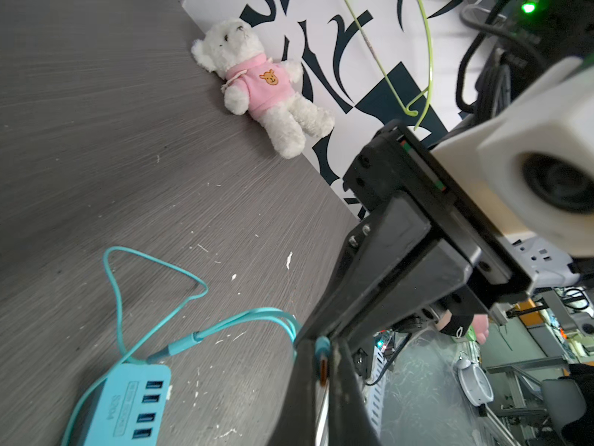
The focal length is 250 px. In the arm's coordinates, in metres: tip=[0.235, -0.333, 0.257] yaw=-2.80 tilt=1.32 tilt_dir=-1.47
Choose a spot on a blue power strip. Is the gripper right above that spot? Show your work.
Blue power strip: at (124, 419)
Spot straight below the gripper: (149, 416)
Error right in the image ≈ -0.018 m
Error up in the image ≈ -0.003 m
Image right, in the arm's axes = (cos(yaw), sin(yaw)) = (cos(-2.80), sin(-2.80)) = (-0.942, -0.335)
Image up, in the arm's axes = (-sin(yaw), cos(yaw)) = (0.335, -0.942)
Move = error right × image right + error up × image up = -0.018 × (-0.942, -0.335) + (-0.003) × (0.335, -0.942) = (0.016, 0.009) m
New position = tip + move = (0.235, -0.333) + (0.016, 0.009) = (0.251, -0.324) m
Distance to move = √(0.016² + 0.009²) = 0.018 m
Lined up (within 0.02 m)? 0.018 < 0.02, so yes
